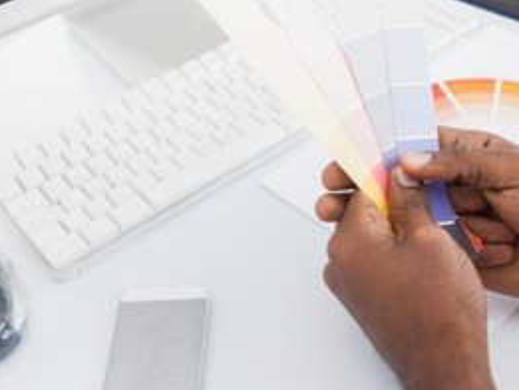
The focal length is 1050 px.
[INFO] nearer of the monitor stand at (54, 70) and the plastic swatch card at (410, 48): the plastic swatch card
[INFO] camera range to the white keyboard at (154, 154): 80 centimetres
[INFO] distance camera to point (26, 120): 89 centimetres
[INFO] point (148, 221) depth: 77 centimetres
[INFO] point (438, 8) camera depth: 96 centimetres
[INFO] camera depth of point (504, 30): 95 centimetres
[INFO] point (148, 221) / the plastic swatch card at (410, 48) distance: 23 centimetres
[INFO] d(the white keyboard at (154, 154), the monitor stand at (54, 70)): 19 centimetres
